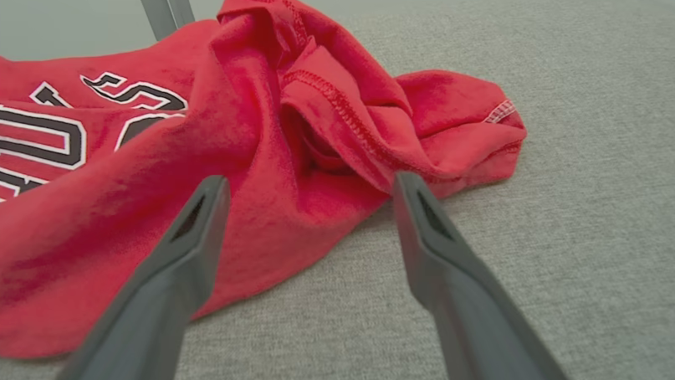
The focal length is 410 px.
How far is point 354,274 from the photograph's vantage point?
17.3cm

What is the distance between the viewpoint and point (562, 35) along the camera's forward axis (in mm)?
311

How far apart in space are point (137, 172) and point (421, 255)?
0.343 ft

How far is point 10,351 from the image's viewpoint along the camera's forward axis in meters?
0.145

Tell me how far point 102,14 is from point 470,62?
60.9 centimetres

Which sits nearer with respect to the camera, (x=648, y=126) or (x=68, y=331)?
(x=68, y=331)

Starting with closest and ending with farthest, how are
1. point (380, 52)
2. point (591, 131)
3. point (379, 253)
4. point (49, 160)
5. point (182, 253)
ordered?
point (182, 253) < point (379, 253) < point (49, 160) < point (591, 131) < point (380, 52)

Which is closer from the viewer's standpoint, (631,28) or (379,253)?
(379,253)

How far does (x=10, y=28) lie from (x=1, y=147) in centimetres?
59.7

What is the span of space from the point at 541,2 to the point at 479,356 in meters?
0.382

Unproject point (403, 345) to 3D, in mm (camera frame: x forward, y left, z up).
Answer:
(155, -23, -55)

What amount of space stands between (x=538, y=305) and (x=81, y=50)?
0.760m

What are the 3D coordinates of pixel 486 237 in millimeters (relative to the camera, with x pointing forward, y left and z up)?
(183, -62, -19)

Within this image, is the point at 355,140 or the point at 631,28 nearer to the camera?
the point at 355,140

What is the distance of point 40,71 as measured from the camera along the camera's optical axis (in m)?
0.244

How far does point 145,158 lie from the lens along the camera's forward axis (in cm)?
14.0

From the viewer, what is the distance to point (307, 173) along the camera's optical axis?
17.4 cm

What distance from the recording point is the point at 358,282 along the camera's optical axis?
171 millimetres

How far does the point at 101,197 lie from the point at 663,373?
0.199m

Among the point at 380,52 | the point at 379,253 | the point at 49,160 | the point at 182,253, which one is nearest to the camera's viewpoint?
the point at 182,253

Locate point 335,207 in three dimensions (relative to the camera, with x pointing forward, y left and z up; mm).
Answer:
(170, 1, -7)

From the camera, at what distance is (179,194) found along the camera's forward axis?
6.04 inches

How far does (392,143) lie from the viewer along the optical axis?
0.542 feet
